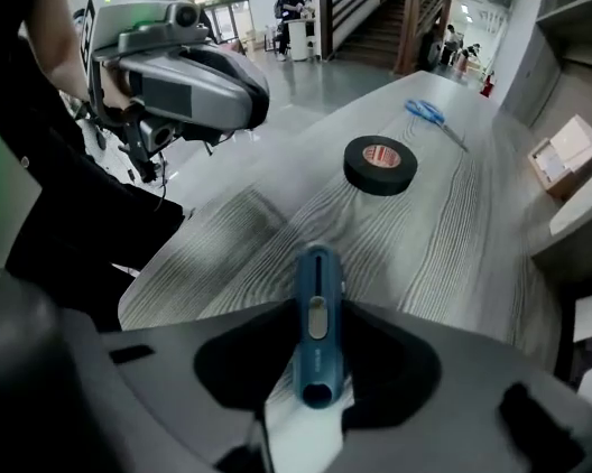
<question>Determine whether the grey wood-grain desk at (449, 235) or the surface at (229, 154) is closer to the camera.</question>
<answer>The grey wood-grain desk at (449, 235).</answer>
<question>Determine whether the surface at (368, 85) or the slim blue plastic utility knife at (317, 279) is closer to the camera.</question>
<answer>The slim blue plastic utility knife at (317, 279).</answer>
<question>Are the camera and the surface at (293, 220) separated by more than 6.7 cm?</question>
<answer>Yes.</answer>
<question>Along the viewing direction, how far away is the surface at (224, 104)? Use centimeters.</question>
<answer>About 7.1 cm.</answer>
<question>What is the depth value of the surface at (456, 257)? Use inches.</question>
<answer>About 4.1 in.</answer>
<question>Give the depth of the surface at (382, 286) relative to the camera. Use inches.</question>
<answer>About 4.3 in.</answer>
